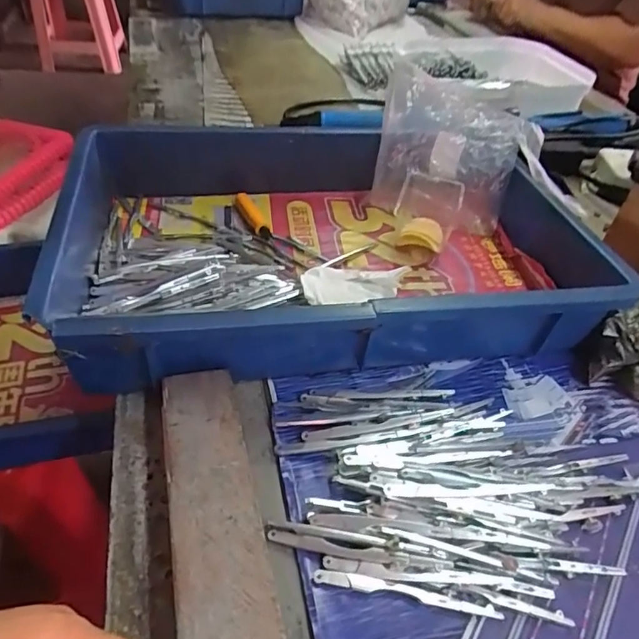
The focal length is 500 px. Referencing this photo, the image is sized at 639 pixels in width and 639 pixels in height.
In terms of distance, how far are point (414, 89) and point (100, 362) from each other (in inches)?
15.41

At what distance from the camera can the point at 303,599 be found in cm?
26.9

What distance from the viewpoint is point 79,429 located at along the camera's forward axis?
17.08 inches

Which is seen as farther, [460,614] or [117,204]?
[117,204]

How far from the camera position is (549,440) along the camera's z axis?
0.359 meters

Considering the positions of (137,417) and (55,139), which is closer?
(137,417)

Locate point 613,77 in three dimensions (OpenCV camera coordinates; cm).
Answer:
(67.2, -55.2, 114.3)

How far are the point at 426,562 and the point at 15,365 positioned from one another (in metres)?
0.507

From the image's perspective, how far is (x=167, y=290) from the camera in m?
0.374

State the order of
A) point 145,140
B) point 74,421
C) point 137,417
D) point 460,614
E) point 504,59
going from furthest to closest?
point 504,59, point 145,140, point 74,421, point 137,417, point 460,614

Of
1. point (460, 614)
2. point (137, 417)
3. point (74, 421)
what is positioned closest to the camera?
point (460, 614)

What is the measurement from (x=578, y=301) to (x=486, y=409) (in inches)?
4.00

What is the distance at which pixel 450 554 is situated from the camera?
27.7cm

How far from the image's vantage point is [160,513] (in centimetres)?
29.4

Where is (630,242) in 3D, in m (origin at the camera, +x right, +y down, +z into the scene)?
(0.303, -0.075, 0.487)

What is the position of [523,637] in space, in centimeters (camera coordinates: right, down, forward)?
(10.9, 17.0, 26.5)

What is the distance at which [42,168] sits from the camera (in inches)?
40.21

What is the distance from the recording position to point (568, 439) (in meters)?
0.362

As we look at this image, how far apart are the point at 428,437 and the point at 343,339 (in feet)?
0.281

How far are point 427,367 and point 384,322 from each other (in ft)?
0.276

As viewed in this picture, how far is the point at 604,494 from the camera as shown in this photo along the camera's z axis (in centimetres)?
32.7

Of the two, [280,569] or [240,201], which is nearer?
[280,569]

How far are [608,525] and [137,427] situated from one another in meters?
0.313
